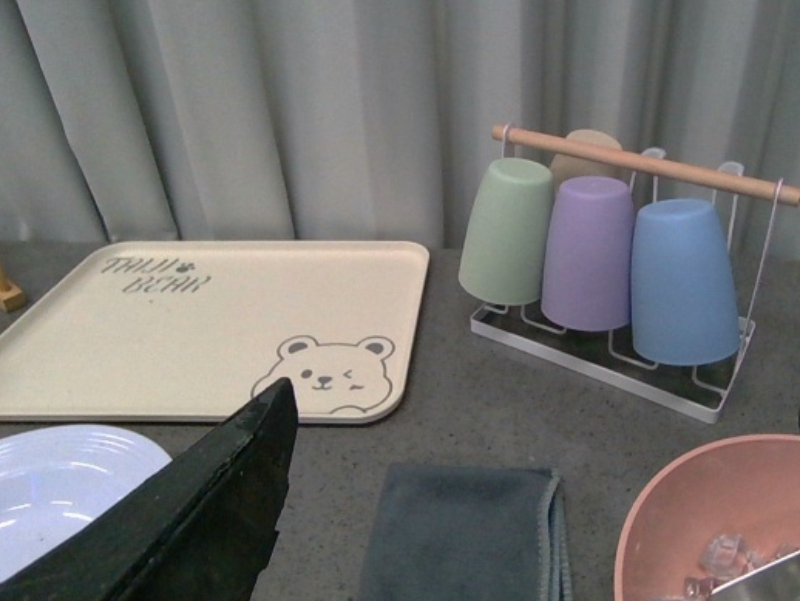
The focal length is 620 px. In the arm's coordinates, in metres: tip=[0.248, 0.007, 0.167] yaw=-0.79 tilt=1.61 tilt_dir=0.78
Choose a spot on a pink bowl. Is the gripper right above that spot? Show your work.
Pink bowl: pixel (717, 512)
Spot straight below the gripper: below the image
Error right in the image: about 0.115 m
Error up in the image: about 0.158 m
Image right, in the arm's axes = (cos(yaw), sin(yaw)) = (cos(-0.79), sin(-0.79)) = (0.704, -0.710)
Image up, in the arm's axes = (-sin(yaw), cos(yaw)) = (0.710, 0.704)
Move = error right * image right + error up * image up = 0.115 * (0.704, -0.710) + 0.158 * (0.710, 0.704) = (0.193, 0.030) m
New position = tip + move = (0.248, 0.007) + (0.193, 0.030) = (0.441, 0.037) m
Length of the move = sqrt(0.193^2 + 0.030^2) = 0.195 m
Lined up (within 0.02 m)? 0.195 >= 0.02, so no
